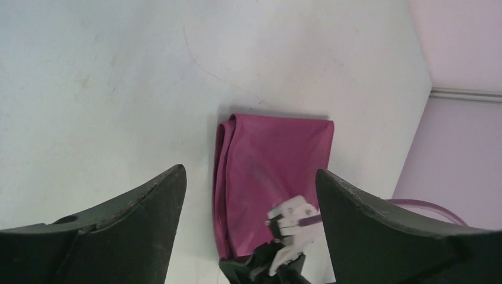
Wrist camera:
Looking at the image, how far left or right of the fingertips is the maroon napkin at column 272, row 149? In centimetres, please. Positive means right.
3.2
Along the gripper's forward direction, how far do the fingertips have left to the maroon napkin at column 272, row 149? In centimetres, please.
15.4
